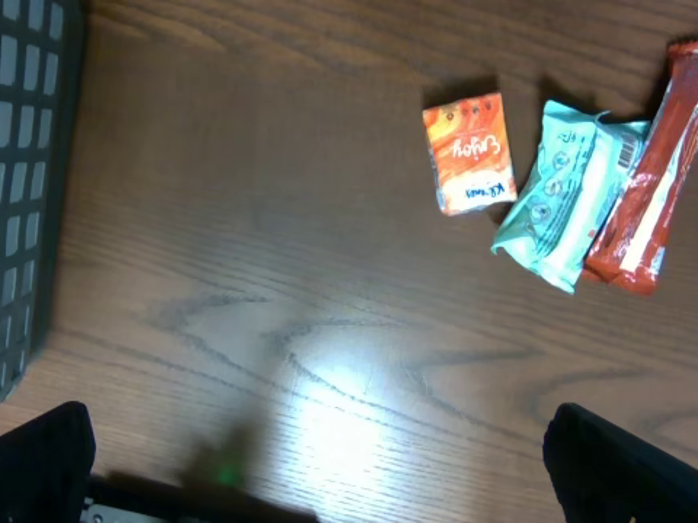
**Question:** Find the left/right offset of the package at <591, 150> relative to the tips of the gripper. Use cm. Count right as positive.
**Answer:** +18.7

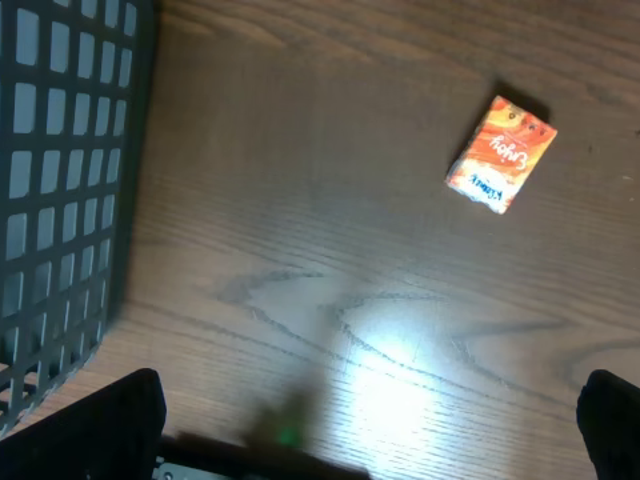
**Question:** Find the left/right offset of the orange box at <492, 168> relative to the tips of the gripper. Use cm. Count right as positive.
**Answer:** +9.1

